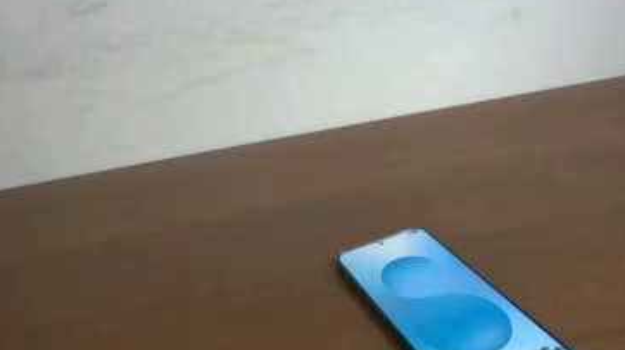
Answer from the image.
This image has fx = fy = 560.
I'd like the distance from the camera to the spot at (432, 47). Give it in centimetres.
~63.9 centimetres
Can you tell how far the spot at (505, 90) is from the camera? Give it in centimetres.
~68.6 centimetres
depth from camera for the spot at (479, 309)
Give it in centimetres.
~34.8 centimetres
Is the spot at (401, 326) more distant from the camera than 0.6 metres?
no
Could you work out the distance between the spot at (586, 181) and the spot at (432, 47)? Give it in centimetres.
~22.9 centimetres
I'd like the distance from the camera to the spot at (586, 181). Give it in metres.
~0.496 metres
